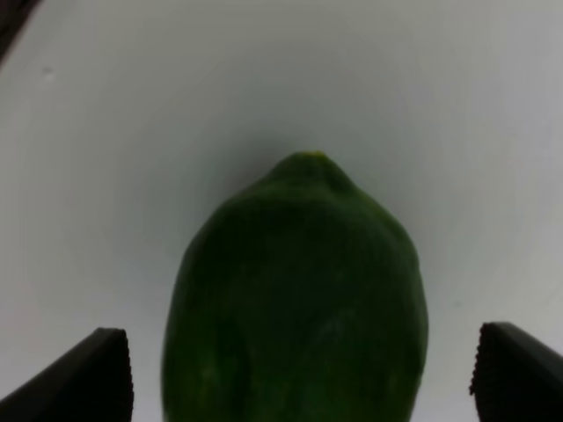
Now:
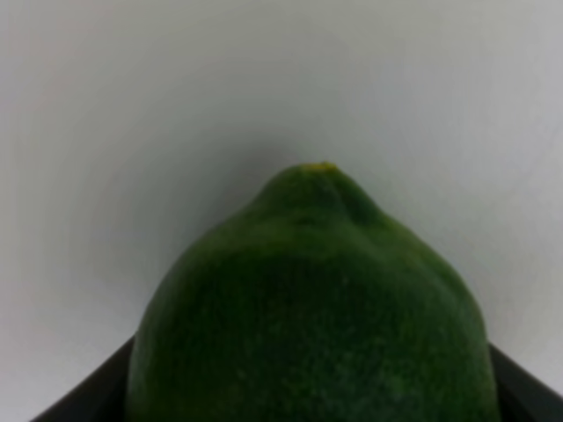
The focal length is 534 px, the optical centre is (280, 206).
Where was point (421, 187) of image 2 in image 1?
[424, 176]
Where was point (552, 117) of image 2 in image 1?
[520, 119]
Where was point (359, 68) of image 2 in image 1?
[373, 88]
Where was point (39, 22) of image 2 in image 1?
[131, 64]
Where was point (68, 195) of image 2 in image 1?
[152, 194]
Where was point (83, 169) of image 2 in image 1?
[164, 173]
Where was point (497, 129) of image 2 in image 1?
[480, 130]
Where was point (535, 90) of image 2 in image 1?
[506, 99]
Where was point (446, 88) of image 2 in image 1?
[439, 101]
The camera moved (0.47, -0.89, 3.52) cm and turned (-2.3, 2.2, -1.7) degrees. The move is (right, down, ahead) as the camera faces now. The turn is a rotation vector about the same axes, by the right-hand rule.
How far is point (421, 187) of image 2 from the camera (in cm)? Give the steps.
In image 1: (424, 176)
Lens distortion: small
Without the rotation = (424, 176) rotated by (2.3, -2.2, 1.7) degrees = (404, 159)
Disparity in y = 159 - 187 = -28 px
Pixels from centre = 159 - 206 = -47 px
Depth = (focal length * move down - pixels from centre * move ahead) / disparity = (534 * (-0.89) - (-47) * 3.52) / (-28) = (-475.26 - (-165.44)) / (-28) = -309.82 / (-28) = 11.1 cm
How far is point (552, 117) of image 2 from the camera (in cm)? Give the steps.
In image 1: (520, 119)
Lens distortion: small
Without the rotation = (520, 119) rotated by (2.3, -2.2, 1.7) degrees = (500, 105)
Disparity in x = 500 - 552 = -52 px
Pixels from centre = 500 - 280 = 220 px
Depth = (focal length * move right - pixels from centre * move ahead) / disparity = (534 * 0.47 - 220 * 3.52) / (-52) = (250.98 - 774.4) / (-52) = -523.42 / (-52) = 10.1 cm
